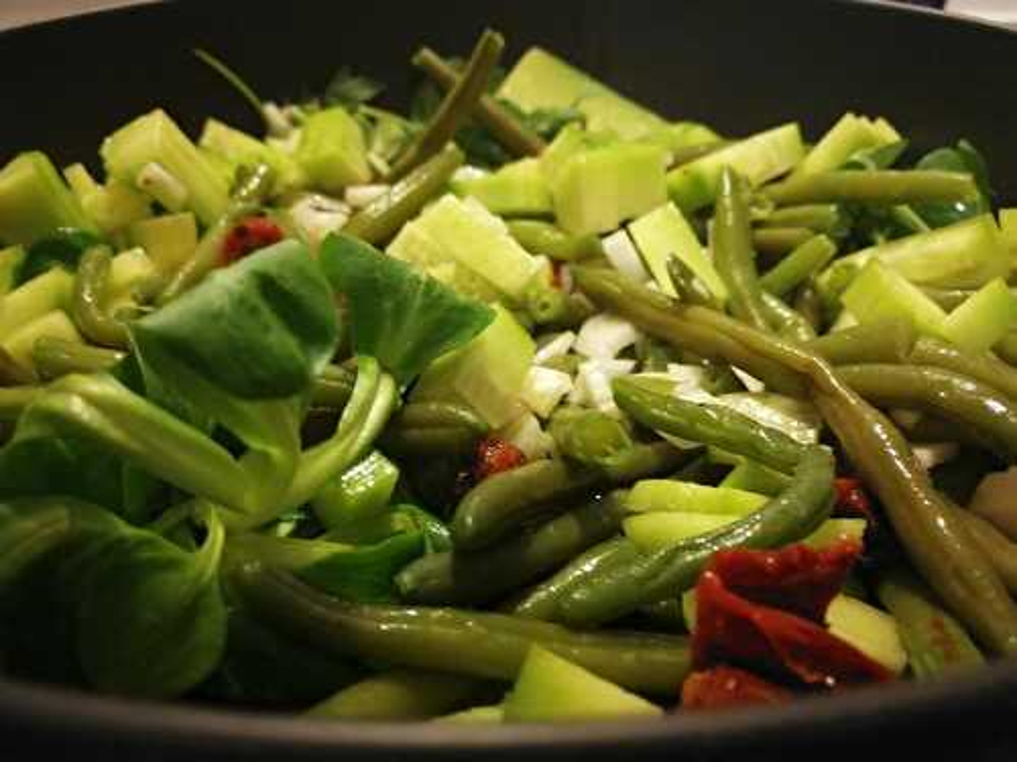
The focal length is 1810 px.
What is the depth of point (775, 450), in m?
0.341
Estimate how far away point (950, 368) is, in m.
0.366
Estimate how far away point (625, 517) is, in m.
0.342
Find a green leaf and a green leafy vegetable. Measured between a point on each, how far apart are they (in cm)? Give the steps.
Green leaf: at (251, 326), depth ≈ 28.2 cm
Green leafy vegetable: at (399, 307), depth ≈ 34.3 cm
Gap across the image ≈ 2.0 cm
Depth gap = 34.3 − 28.2 = 6.1 cm
Straight-line distance = √(gap across the image² + depth gap²) = √(2.0² + 6.1²) = 6.4 cm
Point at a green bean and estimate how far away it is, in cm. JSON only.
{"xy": [456, 635], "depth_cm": 31.0}
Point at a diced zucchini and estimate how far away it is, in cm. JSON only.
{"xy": [574, 92], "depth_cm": 50.0}
